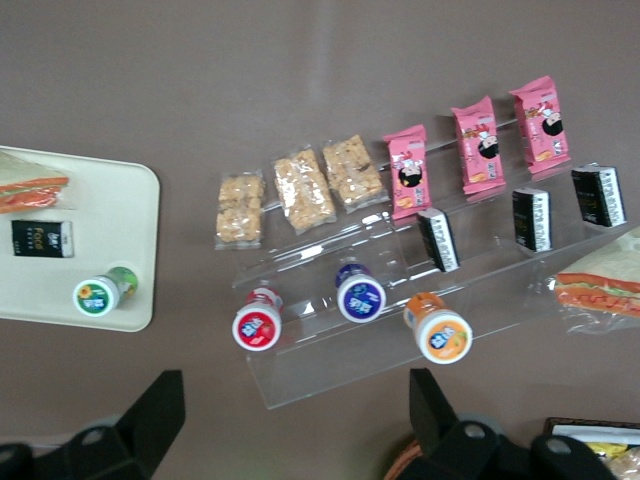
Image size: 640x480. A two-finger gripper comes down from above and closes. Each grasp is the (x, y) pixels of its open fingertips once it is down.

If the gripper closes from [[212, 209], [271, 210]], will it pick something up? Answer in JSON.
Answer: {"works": true}

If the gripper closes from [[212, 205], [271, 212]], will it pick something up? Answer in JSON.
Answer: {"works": true}

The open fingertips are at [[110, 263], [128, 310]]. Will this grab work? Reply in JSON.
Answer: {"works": true}

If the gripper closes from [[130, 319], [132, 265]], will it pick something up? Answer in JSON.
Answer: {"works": false, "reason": "slips"}

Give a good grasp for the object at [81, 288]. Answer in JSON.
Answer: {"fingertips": [[89, 269], [120, 312]]}

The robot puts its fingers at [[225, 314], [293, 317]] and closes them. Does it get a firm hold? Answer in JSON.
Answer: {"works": true}

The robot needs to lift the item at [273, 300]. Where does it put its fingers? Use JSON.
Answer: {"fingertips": [[230, 310], [289, 328]]}

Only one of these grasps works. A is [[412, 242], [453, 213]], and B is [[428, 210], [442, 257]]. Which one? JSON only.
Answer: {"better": "A", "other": "finger_hits_object"}

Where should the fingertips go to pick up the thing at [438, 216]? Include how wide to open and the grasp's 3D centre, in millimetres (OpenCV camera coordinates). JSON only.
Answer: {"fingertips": [[418, 244], [454, 232]], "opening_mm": 48, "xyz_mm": [144, -2, 495]}

